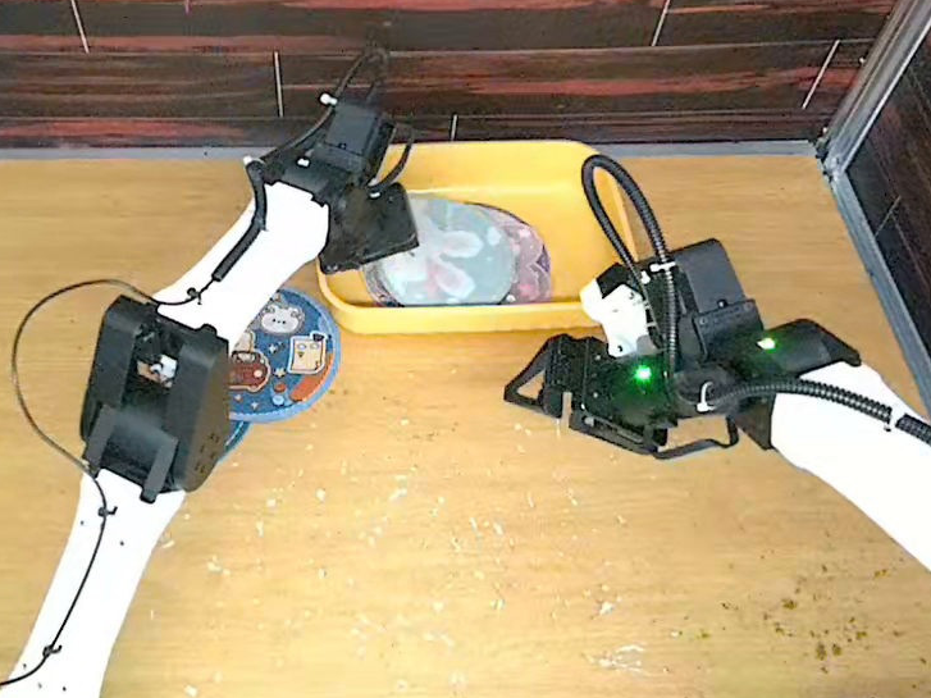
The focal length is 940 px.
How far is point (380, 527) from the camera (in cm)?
90.6
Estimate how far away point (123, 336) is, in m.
0.65
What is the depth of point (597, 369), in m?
0.75
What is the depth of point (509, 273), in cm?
106.5
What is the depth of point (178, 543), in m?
0.90
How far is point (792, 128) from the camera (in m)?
1.23
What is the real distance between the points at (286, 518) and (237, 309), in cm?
32.0
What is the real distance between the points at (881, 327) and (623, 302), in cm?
48.1
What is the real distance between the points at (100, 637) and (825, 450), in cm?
50.0
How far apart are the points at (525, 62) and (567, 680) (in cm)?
67.3
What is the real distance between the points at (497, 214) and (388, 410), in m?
0.30
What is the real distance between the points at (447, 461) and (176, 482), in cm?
36.9
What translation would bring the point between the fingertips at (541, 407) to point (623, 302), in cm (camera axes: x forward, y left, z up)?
-5.3, -5.8, 9.8
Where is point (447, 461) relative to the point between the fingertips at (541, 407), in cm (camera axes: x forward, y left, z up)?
10.6, 7.2, -7.3
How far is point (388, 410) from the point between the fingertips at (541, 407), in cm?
20.0
